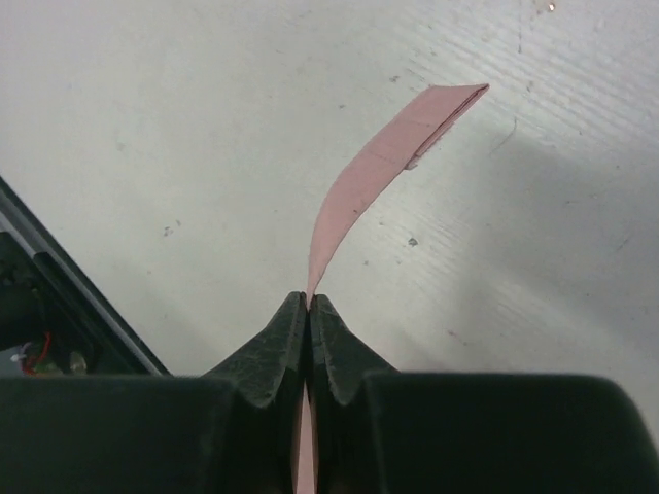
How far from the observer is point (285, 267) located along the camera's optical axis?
0.962 ft

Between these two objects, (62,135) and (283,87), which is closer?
(283,87)

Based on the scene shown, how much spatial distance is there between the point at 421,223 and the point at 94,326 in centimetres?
34.0

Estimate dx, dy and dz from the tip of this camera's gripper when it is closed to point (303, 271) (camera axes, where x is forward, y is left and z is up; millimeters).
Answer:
(137, 9, 3)

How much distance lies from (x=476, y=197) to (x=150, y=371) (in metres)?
0.314

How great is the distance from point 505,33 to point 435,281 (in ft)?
0.409

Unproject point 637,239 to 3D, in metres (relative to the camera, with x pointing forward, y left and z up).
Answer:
(0.193, -0.132, 0.003)

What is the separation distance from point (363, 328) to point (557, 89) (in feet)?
0.526

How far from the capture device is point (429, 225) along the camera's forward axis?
23.9 cm

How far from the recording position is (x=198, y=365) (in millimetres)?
357

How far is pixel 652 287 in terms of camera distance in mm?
193

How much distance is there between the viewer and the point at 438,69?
22.4 centimetres

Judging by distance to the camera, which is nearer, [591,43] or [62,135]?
[591,43]

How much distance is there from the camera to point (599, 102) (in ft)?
0.631

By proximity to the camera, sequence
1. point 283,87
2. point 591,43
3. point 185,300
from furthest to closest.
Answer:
point 185,300, point 283,87, point 591,43

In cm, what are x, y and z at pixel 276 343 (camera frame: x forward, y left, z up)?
(9.6, 1.2, -2.1)

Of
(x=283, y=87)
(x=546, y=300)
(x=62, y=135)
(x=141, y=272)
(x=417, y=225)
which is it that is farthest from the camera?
(x=62, y=135)

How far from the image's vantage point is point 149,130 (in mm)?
340

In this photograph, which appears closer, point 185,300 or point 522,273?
point 522,273

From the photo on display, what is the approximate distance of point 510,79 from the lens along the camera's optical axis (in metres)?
0.208

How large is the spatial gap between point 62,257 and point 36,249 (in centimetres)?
4.4

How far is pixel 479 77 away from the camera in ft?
0.706

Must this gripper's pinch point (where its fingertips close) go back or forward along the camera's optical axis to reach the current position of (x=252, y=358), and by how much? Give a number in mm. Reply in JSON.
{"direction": "back", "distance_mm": 62}

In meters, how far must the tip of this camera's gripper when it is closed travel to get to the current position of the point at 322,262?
0.015

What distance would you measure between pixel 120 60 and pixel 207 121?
0.348 ft

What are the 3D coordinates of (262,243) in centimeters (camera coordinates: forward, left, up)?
(30.1, 4.6, 0.2)

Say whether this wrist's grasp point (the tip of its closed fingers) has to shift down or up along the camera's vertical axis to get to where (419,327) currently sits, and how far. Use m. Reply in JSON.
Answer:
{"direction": "down", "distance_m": 0.027}
